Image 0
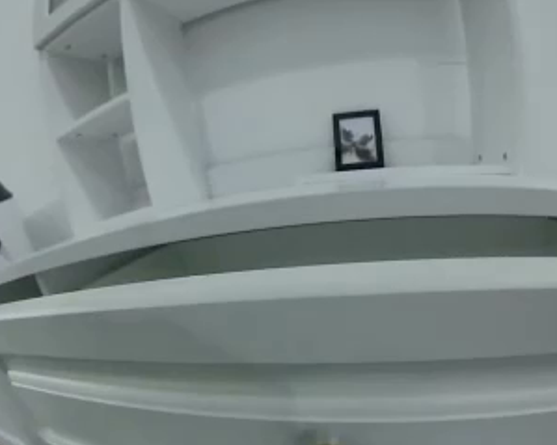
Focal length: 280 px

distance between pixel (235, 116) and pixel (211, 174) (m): 0.172
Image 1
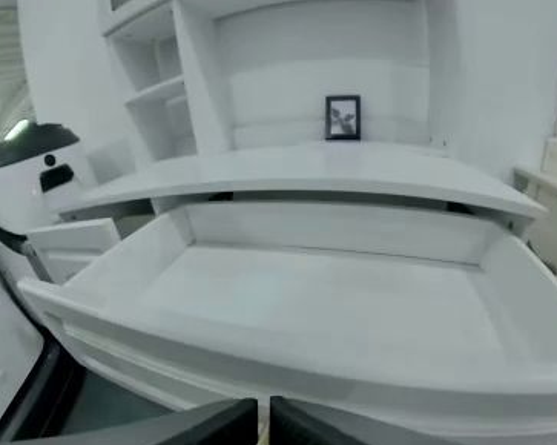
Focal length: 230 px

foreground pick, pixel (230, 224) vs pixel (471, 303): pixel (471, 303)
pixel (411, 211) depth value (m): 0.331
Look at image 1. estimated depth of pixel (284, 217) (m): 0.396
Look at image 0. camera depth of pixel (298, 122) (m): 0.763
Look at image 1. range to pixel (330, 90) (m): 0.804
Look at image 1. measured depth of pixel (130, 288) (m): 0.314
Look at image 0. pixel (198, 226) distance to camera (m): 0.169
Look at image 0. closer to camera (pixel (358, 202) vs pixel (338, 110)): pixel (358, 202)
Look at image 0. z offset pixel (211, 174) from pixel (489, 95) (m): 0.312
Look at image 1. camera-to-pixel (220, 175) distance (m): 0.393
